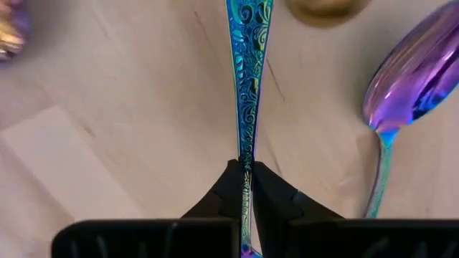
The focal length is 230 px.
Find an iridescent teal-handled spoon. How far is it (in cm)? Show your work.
Location: (414, 79)
Edges: (371, 83), (423, 115)
Size in the image = sqrt((423 - 371)^2 + (115 - 83)^2) = 61 px
True size ≈ 2.9 cm
Distance = focal length * true size / size in the image = 230 * 2.9 / 61 = 10.9 cm
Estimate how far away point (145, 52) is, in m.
0.109
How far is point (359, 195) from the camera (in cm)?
14.6
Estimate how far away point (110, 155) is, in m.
0.130
